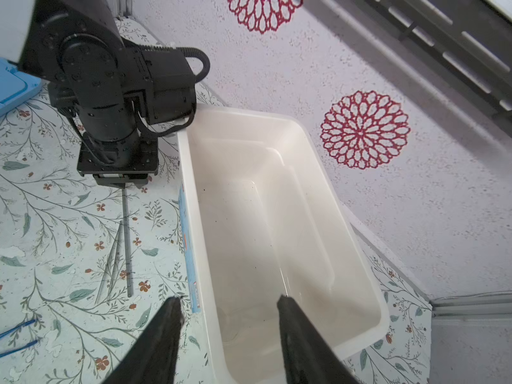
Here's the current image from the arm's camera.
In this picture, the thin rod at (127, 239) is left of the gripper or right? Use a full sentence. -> The side of the gripper that the thin rod at (127, 239) is on is the left.
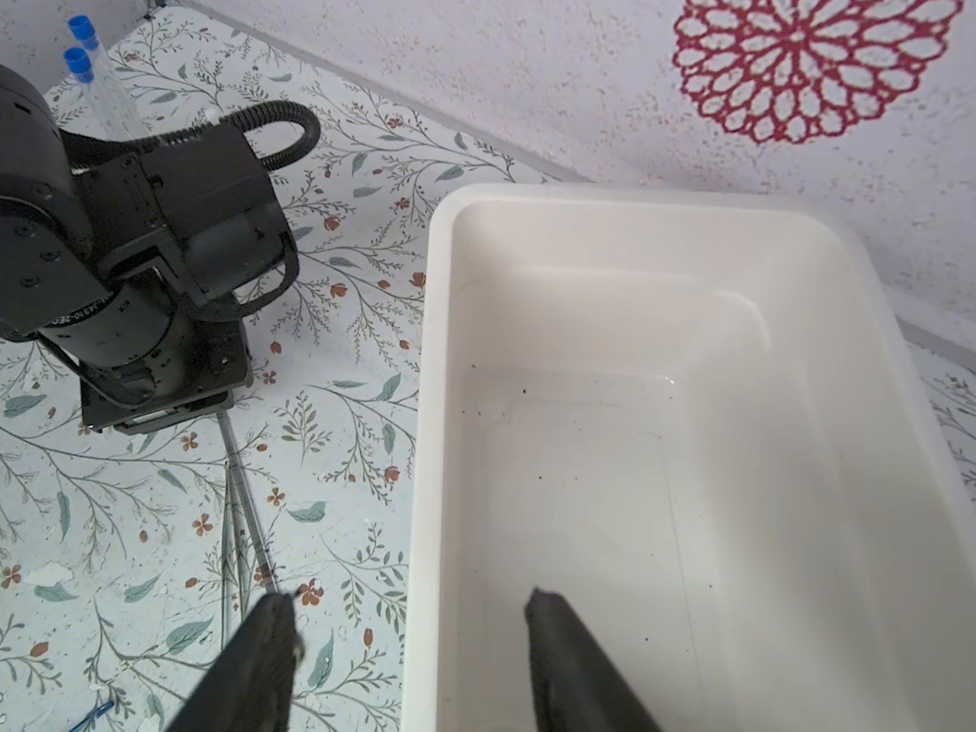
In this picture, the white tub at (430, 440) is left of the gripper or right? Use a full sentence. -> The side of the gripper that the white tub at (430, 440) is on is the right.
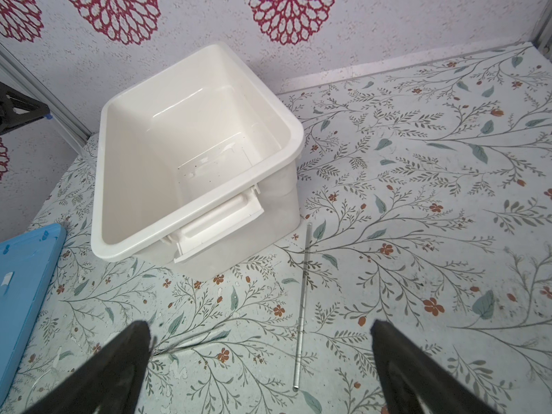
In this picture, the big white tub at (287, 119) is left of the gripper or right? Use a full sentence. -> The side of the gripper that the big white tub at (287, 119) is on is the right.
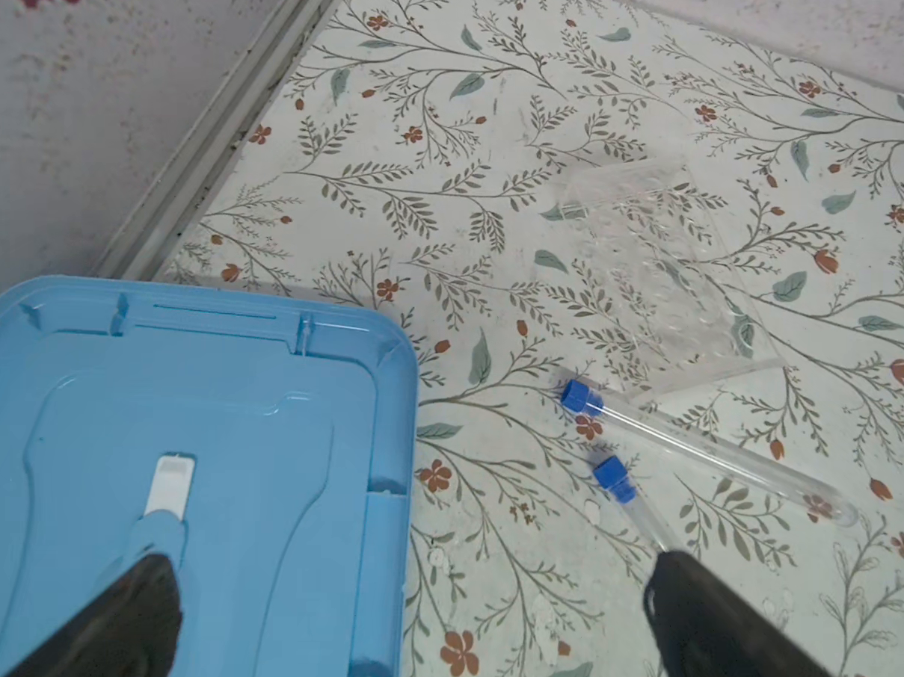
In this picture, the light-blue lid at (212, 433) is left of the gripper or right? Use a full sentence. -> The side of the gripper that the light-blue lid at (212, 433) is on is the left.
